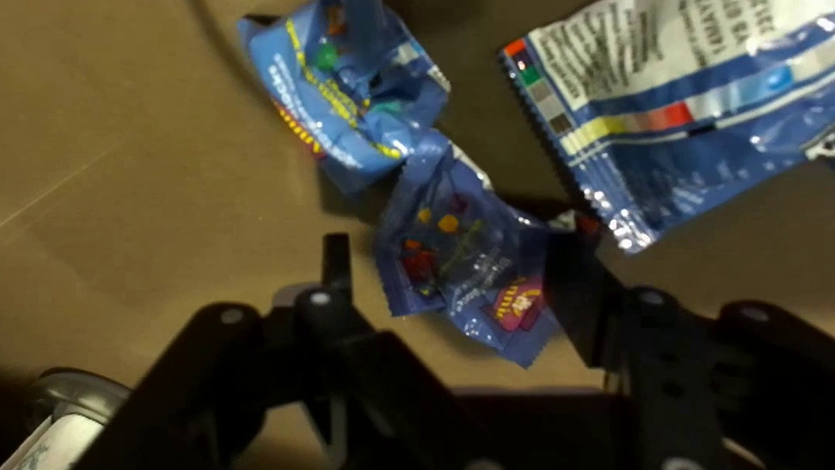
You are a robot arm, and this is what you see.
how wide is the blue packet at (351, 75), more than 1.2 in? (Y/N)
Y.
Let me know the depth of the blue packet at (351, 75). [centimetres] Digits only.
16.2
